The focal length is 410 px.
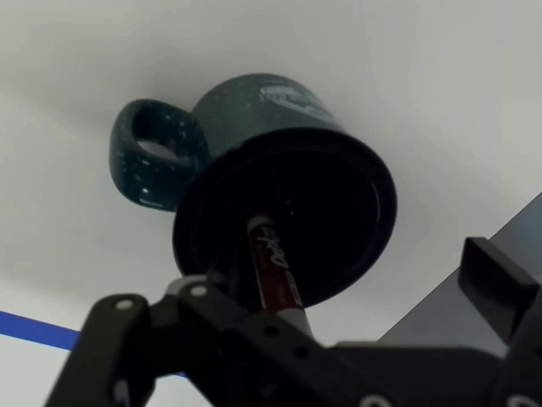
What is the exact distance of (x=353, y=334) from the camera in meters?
0.39

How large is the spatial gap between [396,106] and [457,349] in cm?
19.6

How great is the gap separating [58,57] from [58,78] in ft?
0.04

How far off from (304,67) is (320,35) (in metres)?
0.02

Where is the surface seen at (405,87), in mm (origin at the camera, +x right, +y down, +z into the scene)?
(83, -71, 257)

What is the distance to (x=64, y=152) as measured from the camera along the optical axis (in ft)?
0.78

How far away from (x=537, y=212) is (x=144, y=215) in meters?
0.31

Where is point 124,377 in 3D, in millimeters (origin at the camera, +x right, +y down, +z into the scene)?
(-31, 36, 86)

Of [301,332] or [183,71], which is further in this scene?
[183,71]

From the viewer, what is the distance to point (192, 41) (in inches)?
8.57

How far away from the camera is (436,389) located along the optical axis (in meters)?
0.08

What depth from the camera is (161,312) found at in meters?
0.11

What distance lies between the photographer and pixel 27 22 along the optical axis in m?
0.20

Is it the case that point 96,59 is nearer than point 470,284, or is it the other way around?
point 470,284

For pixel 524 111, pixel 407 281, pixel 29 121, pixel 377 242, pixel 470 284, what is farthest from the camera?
pixel 407 281

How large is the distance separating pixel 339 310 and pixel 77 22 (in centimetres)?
28.9

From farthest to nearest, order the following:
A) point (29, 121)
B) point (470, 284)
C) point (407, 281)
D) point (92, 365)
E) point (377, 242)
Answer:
point (407, 281), point (29, 121), point (377, 242), point (470, 284), point (92, 365)

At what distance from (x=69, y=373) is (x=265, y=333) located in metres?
0.04

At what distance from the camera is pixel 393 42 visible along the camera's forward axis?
0.784 feet

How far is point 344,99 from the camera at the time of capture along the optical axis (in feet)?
0.83

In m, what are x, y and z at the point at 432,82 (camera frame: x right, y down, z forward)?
(0.100, -0.075, 0.259)

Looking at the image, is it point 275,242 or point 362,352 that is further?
point 275,242

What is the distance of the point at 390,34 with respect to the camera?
0.775 feet
